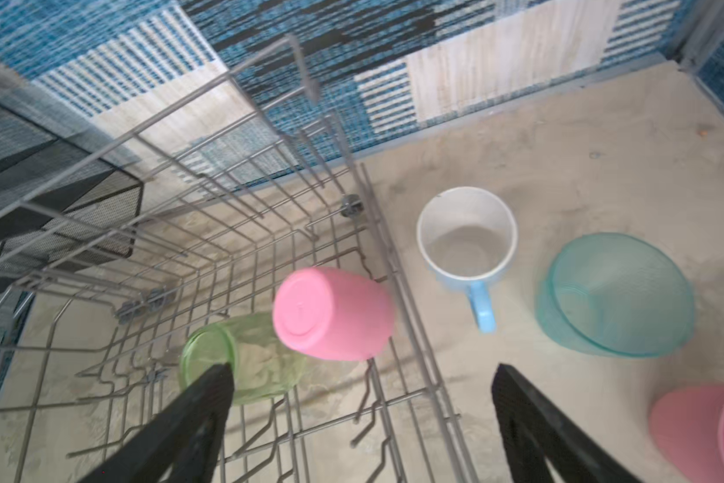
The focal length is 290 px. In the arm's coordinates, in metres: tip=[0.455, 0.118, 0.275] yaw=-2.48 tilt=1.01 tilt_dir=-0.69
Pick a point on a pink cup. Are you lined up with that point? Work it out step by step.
Pink cup: at (333, 307)
Going straight down, the gripper lands at: (438, 389)
Error right in the image ≈ -0.055 m
Error up in the image ≈ 0.049 m
Image right, in the arm's axes = (cos(yaw), sin(yaw)) = (cos(-2.48), sin(-2.48)) = (-0.789, -0.614)
Image up, in the arm's axes = (-sin(yaw), cos(yaw)) = (0.614, -0.789)
Move = error right * image right + error up * image up = -0.055 * (-0.789, -0.614) + 0.049 * (0.614, -0.789) = (0.073, -0.005) m
Target = tip + move = (0.455, 0.118) + (0.073, -0.005) = (0.528, 0.113) m
Distance to move = sqrt(0.073^2 + (-0.005)^2) = 0.073 m
Lined up (within 0.02 m)? 0.073 >= 0.02, so no
